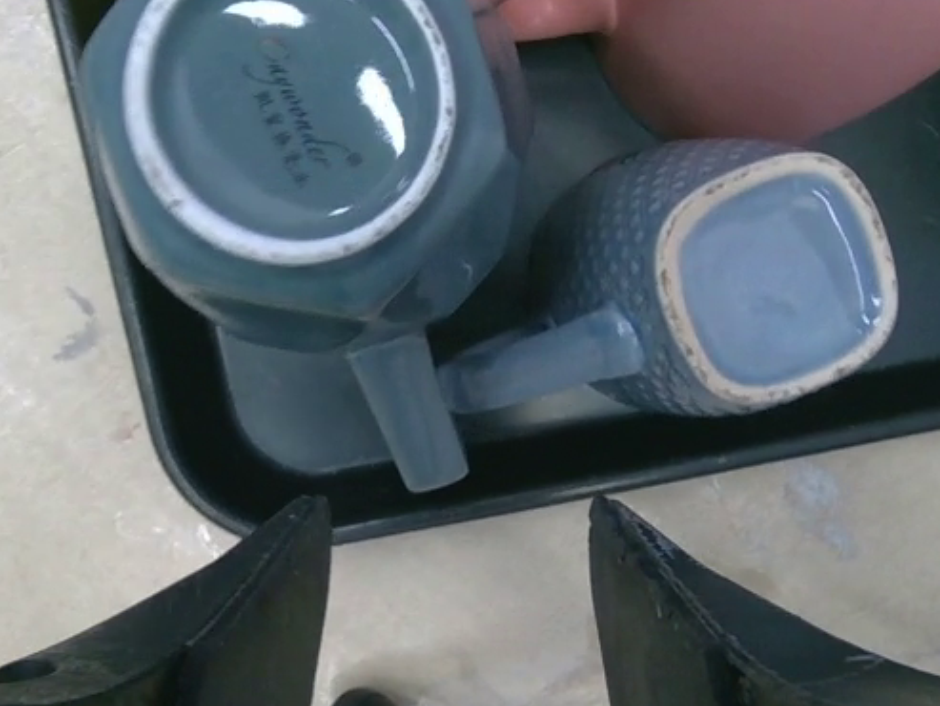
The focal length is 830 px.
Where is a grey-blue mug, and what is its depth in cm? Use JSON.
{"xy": [715, 283], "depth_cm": 14.9}
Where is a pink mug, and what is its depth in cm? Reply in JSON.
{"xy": [767, 39], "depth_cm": 15.3}
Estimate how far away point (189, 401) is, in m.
0.223
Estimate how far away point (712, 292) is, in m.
0.149
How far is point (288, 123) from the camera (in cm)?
12.0
